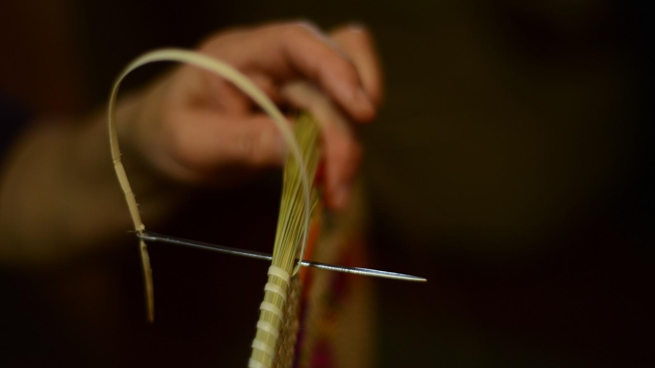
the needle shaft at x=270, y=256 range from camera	12 centimeters
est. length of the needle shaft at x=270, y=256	6 centimeters
